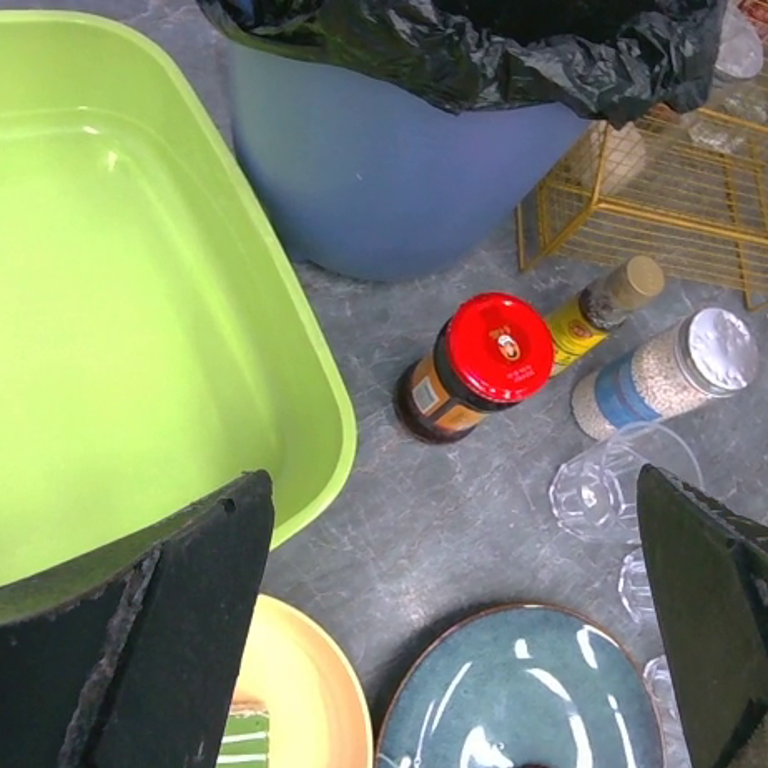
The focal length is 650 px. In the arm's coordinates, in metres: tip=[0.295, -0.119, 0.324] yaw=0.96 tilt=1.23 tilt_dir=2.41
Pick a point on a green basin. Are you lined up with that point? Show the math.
Green basin: at (125, 353)
Going straight down, the gripper lands at: (303, 580)
Error right in the image ≈ -0.127 m
Error up in the image ≈ 0.142 m
Image right, in the arm's axes = (cos(yaw), sin(yaw)) = (cos(0.96), sin(0.96)) = (0.574, 0.819)
Image up, in the arm's axes = (-sin(yaw), cos(yaw)) = (-0.819, 0.574)
Move = error right × image right + error up × image up = -0.127 × (0.574, 0.819) + 0.142 × (-0.819, 0.574) = (-0.189, -0.023) m
New position = tip + move = (0.295, -0.119) + (-0.189, -0.023) = (0.106, -0.142) m
Distance to move = √((-0.189)² + (-0.023)²) = 0.190 m
Lined up (within 0.02 m)? 0.190 ≥ 0.02, so no
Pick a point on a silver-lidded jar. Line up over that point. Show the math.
Silver-lidded jar: at (702, 361)
Going straight down, the gripper lands at: (303, 580)
Error right in the image ≈ 0.219 m
Error up in the image ≈ 0.127 m
Image right, in the arm's axes = (cos(yaw), sin(yaw)) = (cos(0.96), sin(0.96)) = (0.574, 0.819)
Image up, in the arm's axes = (-sin(yaw), cos(yaw)) = (-0.819, 0.574)
Move = error right × image right + error up × image up = 0.219 × (0.574, 0.819) + 0.127 × (-0.819, 0.574) = (0.022, 0.252) m
New position = tip + move = (0.295, -0.119) + (0.022, 0.252) = (0.317, 0.133) m
Distance to move = √(0.022² + 0.252²) = 0.253 m
Lined up before moving (within 0.02 m)? 0.253 ≥ 0.02, so no
